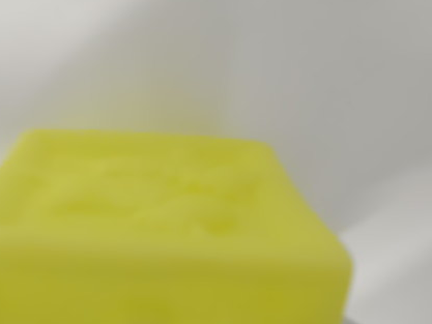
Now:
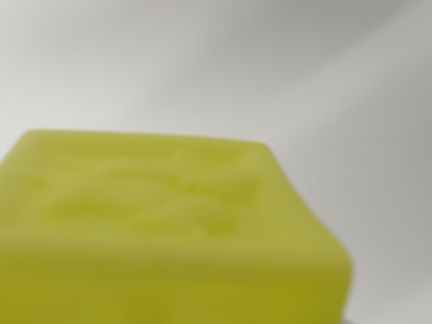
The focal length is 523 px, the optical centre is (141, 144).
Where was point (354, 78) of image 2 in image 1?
out of view
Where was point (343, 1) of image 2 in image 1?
out of view
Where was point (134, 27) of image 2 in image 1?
[121, 73]
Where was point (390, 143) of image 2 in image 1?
out of view
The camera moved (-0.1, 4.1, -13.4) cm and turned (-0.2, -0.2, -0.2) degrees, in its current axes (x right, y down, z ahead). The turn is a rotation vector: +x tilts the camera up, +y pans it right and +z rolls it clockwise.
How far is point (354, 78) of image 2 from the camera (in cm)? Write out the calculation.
In image 1: out of view, so can't triangulate
Estimated depth: about 27.3 cm
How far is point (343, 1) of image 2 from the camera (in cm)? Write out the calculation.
In image 1: out of view, so can't triangulate
Estimated depth: about 26.2 cm
